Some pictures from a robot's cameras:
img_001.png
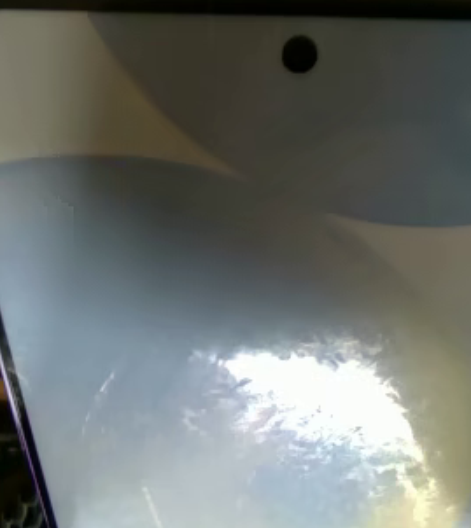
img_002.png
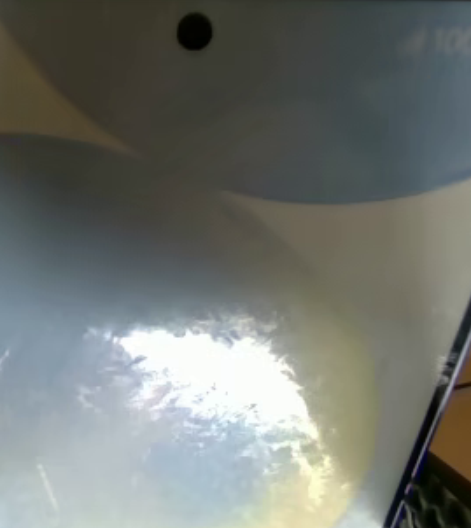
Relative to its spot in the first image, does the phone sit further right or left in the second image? left
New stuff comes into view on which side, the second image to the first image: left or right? left
